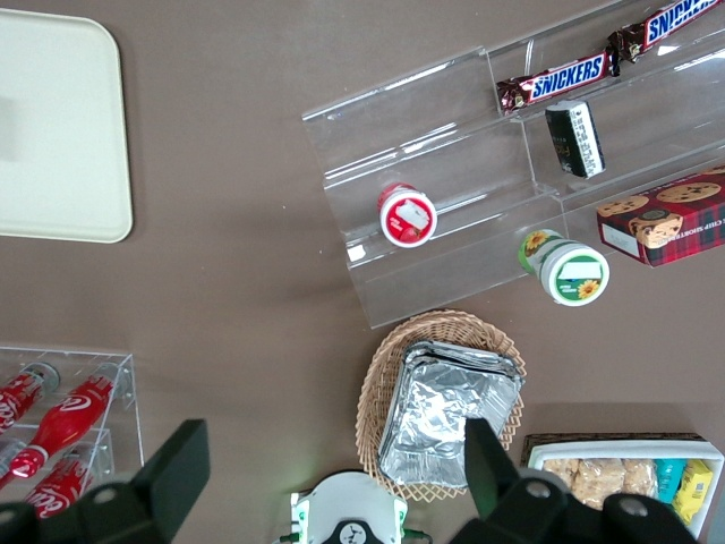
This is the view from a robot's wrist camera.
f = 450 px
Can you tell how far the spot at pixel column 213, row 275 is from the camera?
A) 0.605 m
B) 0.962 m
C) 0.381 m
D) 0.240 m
A

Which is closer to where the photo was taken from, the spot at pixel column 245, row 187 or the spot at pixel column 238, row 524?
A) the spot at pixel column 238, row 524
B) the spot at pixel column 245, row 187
B

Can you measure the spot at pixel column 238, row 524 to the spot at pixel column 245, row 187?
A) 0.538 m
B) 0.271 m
A

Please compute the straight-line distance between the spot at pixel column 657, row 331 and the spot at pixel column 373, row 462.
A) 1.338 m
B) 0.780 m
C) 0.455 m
C

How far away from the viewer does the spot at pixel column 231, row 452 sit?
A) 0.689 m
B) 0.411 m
A

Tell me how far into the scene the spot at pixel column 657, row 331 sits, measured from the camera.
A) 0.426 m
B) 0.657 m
B

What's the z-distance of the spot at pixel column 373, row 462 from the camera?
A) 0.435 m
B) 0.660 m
B

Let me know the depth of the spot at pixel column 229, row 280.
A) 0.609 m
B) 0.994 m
A

